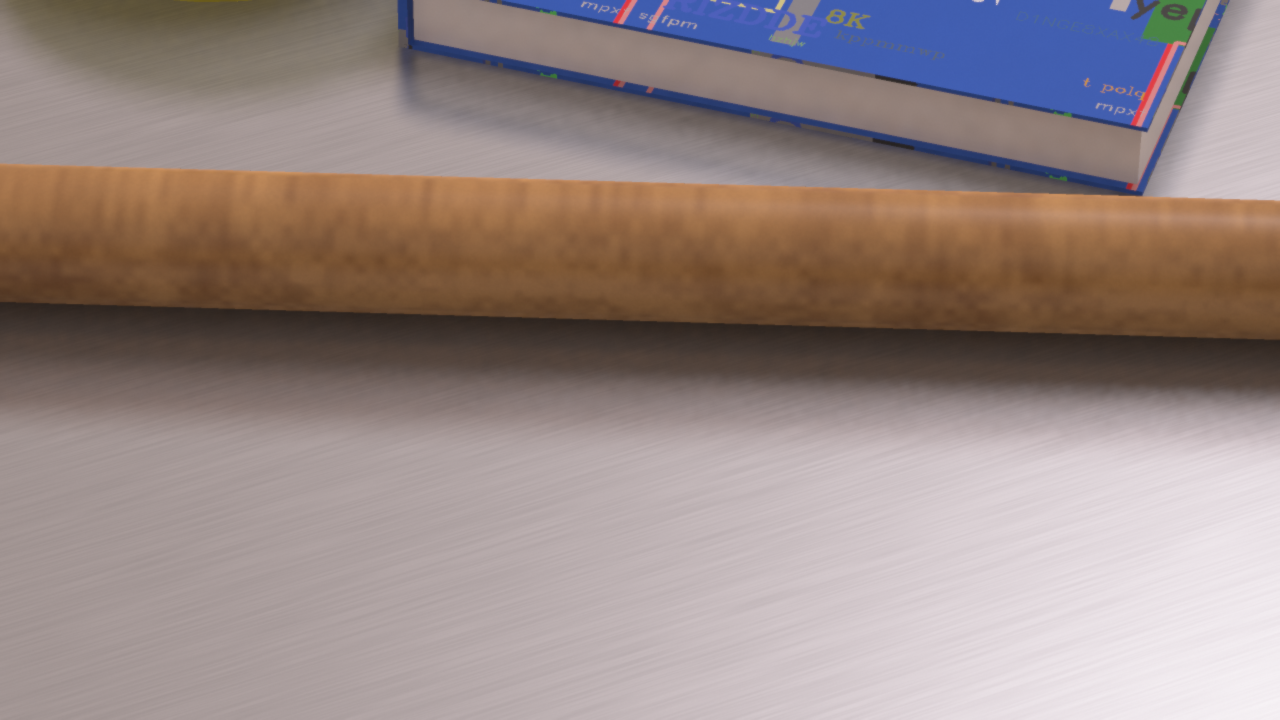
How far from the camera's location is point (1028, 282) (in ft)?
2.969

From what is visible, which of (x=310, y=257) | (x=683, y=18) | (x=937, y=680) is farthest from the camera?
(x=683, y=18)

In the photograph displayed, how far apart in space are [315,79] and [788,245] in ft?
0.404

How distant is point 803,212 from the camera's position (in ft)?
2.979

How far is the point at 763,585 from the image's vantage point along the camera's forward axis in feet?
2.844

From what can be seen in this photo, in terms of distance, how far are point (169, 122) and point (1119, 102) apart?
0.180 m

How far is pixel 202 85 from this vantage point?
0.982m

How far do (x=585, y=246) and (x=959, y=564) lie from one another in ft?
0.301

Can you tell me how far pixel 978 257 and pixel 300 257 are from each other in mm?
121

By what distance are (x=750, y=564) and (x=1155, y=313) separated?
92 mm

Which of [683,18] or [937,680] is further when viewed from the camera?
[683,18]

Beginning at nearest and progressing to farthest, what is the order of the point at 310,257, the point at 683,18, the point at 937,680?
the point at 937,680, the point at 310,257, the point at 683,18

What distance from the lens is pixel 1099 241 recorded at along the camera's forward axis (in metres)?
0.905

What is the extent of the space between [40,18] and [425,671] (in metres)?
0.208

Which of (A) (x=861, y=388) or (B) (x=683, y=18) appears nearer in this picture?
(A) (x=861, y=388)

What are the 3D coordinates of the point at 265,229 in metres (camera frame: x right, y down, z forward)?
(-0.067, -0.023, 0.909)

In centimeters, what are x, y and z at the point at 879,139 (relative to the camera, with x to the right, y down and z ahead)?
(4.5, -4.2, 96.7)

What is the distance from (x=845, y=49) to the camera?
965 millimetres

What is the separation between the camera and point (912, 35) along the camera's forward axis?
3.178 ft

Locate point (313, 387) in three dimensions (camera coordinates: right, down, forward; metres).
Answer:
(-0.058, 0.005, 0.909)

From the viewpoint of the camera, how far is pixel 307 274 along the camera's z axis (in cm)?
91.0

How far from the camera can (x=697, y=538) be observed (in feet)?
2.876

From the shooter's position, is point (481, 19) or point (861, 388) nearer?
point (861, 388)
